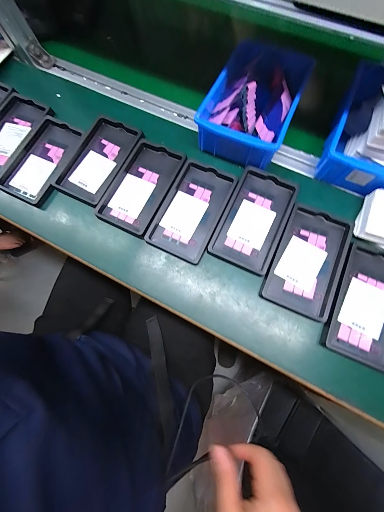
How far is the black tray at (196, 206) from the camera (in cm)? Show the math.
Endpoints: (211, 167), (170, 254)
Real size ≈ 15.3 cm
Size in the image = √((211 - 170)² + (254 - 167)²) = 96 px
Focal length ≈ 220 px
Depth = focal length · real size / size in the image = 220 · 15.3 / 96 = 35.1 cm
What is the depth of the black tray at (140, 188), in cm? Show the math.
Endpoints: (162, 146), (117, 227)
Real size ≈ 15.2 cm
Size in the image = √((162 - 117)² + (227 - 146)²) = 93 px
Depth = focal length · real size / size in the image = 220 · 15.2 / 93 = 36.0 cm
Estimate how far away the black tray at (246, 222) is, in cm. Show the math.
Endpoints: (274, 176), (234, 265)
Real size ≈ 15.1 cm
Size in the image = √((274 - 234)² + (265 - 176)²) = 98 px
Depth = focal length · real size / size in the image = 220 · 15.1 / 98 = 33.9 cm
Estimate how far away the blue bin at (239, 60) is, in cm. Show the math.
Endpoints: (272, 45), (225, 159)
Real size ≈ 20.1 cm
Size in the image = √((272 - 225)² + (159 - 45)²) = 123 px
Depth = focal length · real size / size in the image = 220 · 20.1 / 123 = 36.0 cm
